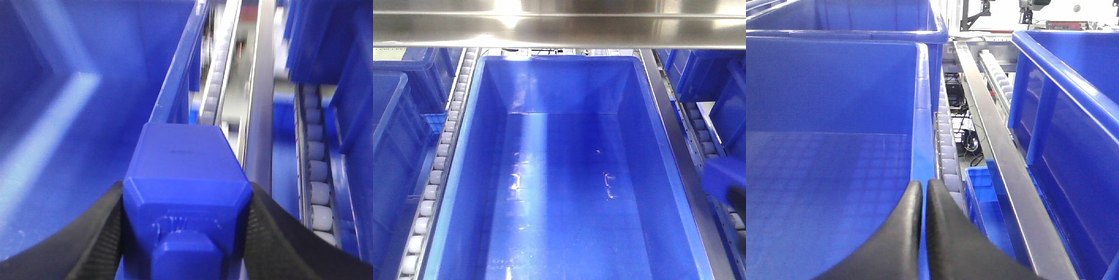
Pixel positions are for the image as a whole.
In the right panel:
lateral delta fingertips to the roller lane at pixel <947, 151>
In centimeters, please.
4.1 centimeters to the right.

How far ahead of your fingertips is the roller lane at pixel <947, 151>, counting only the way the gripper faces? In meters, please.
0.331 meters.

